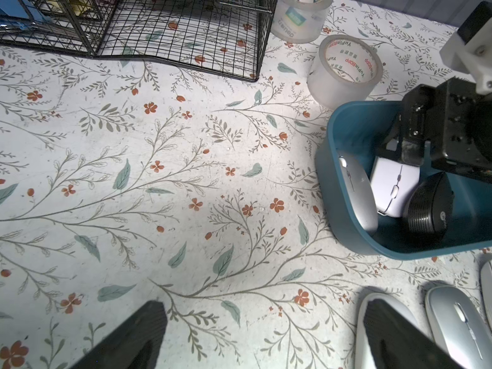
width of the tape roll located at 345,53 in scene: 88 mm
